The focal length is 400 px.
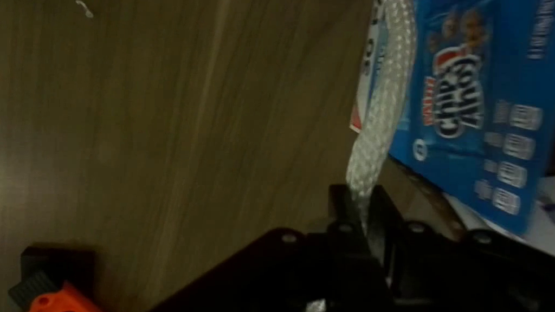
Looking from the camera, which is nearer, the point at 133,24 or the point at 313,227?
the point at 133,24

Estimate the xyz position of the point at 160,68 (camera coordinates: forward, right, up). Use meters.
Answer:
(0.362, -0.106, 0.079)

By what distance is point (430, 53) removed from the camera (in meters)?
0.25

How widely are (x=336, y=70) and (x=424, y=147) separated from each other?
15.2 cm

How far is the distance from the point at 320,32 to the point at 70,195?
28.7 centimetres

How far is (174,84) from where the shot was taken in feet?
1.21

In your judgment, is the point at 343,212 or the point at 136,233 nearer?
the point at 343,212

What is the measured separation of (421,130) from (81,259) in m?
0.35

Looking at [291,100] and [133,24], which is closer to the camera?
[133,24]

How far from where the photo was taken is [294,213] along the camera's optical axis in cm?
43.1

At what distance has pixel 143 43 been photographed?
0.35m

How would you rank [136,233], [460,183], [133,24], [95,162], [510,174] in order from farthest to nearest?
1. [136,233]
2. [95,162]
3. [133,24]
4. [460,183]
5. [510,174]

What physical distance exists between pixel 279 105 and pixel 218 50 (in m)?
0.08

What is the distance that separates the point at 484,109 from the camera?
0.20 metres

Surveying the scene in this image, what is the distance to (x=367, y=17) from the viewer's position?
0.37 m

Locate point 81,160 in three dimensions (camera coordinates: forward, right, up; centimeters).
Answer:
(38.2, -18.6, -0.4)

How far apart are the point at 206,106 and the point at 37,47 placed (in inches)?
5.84

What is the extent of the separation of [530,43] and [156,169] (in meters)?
0.33

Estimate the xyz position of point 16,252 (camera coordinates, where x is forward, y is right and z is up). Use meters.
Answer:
(0.404, -0.262, -0.097)

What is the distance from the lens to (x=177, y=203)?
1.344 feet

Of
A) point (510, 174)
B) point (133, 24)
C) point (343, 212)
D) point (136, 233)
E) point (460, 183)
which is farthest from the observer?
point (136, 233)

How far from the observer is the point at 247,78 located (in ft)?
1.23

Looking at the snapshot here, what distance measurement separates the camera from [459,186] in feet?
0.74
